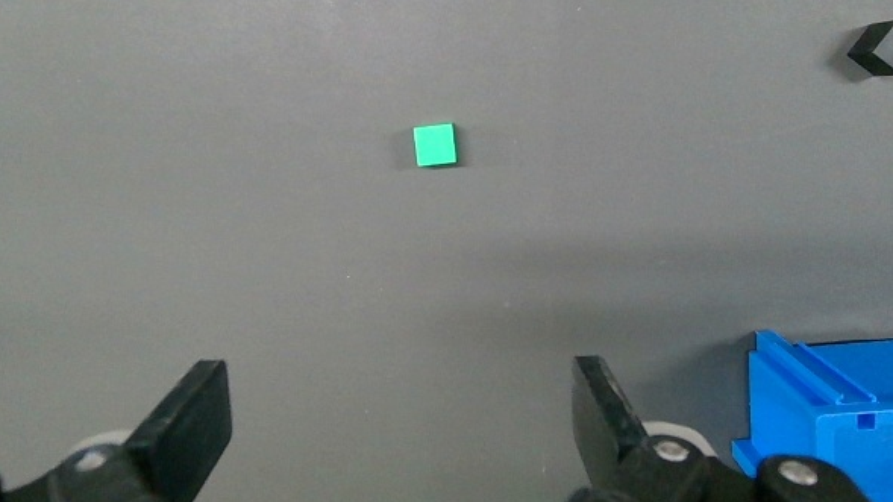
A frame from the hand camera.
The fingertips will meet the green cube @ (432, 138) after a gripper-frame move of 3 mm to the right, 62 mm up and 384 mm forward.
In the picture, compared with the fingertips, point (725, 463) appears lower.
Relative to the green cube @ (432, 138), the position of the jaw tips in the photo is lower.
